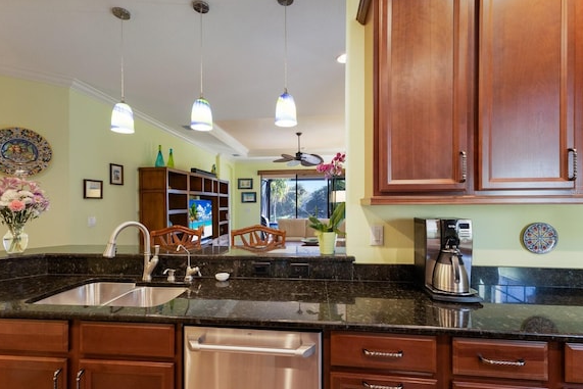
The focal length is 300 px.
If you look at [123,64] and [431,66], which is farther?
[123,64]

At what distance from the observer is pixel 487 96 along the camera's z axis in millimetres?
1280

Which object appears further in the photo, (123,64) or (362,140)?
(123,64)

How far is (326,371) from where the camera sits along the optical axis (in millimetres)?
1142

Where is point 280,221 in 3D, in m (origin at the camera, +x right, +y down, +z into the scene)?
(-0.27, 0.61, 6.93)

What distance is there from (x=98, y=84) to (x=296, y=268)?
269 cm

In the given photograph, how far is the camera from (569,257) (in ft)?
5.22

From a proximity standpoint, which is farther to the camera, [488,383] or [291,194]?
[291,194]

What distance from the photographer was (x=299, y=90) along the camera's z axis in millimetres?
3086

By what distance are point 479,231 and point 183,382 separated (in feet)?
5.26

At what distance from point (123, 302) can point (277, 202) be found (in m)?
6.72

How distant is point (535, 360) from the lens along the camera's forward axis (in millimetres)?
1058

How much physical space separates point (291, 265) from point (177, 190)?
9.65ft

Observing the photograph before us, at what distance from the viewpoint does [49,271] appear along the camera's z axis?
5.93ft

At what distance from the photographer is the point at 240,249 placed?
201 cm

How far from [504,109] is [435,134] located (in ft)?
0.96

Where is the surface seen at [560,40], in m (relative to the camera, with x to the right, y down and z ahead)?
(1.11, -0.64, 1.25)

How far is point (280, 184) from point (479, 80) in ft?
23.2

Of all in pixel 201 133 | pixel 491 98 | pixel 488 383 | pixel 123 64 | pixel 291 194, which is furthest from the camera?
pixel 291 194

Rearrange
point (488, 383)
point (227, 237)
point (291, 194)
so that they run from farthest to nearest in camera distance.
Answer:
1. point (291, 194)
2. point (227, 237)
3. point (488, 383)

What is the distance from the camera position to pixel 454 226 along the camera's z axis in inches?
55.7

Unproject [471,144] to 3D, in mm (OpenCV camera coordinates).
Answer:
(769, -215, 1297)

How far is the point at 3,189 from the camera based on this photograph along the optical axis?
171 centimetres
